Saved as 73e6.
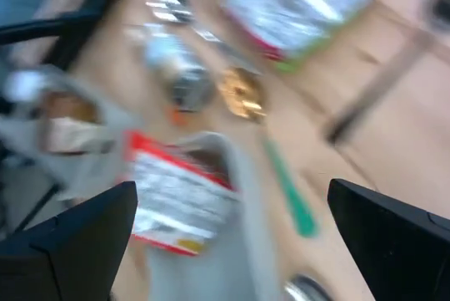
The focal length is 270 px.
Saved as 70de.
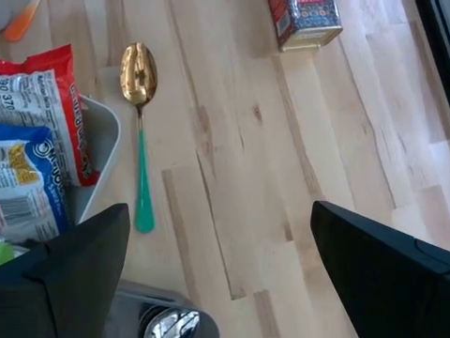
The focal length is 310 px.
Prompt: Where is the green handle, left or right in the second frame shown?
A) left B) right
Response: A

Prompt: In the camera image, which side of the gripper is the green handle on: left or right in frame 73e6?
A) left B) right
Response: B

